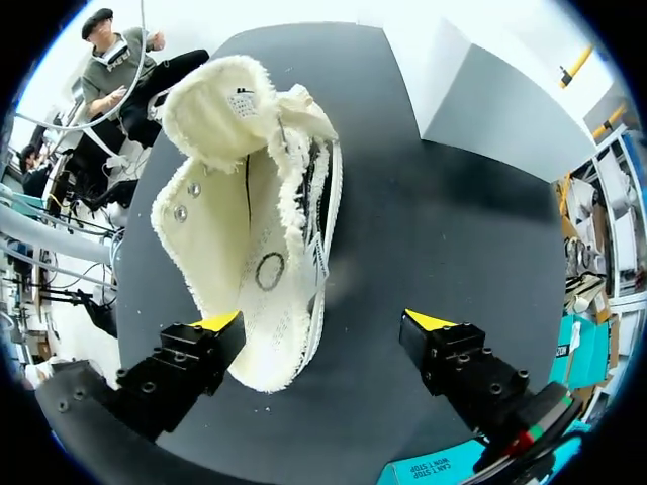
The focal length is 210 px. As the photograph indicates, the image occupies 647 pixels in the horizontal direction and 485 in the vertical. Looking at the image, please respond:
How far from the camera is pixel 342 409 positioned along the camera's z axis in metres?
0.154

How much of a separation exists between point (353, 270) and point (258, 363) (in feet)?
0.363

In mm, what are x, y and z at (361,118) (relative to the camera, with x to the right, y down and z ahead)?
(42, -143, 217)

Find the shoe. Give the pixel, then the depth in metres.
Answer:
[253,244], 0.178 metres

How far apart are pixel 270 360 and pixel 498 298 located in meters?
0.238

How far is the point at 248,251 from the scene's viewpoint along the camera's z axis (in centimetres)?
17.6

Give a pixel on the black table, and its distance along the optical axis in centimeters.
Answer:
(454, 221), 19.0 centimeters

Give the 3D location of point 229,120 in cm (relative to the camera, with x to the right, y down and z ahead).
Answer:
(-5.9, -7.4, 10.7)

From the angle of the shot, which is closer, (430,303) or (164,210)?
(164,210)

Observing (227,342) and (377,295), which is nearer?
(227,342)

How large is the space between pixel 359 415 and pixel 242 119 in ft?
0.862

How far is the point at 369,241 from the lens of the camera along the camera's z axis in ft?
0.615

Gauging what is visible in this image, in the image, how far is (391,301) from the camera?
0.176 m

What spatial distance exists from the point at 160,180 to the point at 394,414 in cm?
38.4

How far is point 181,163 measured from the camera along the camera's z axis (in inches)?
8.34

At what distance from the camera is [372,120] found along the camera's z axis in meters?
0.217

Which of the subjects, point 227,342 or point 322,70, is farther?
point 322,70

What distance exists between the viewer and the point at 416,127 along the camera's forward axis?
216 mm

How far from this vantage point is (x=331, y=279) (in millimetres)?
181
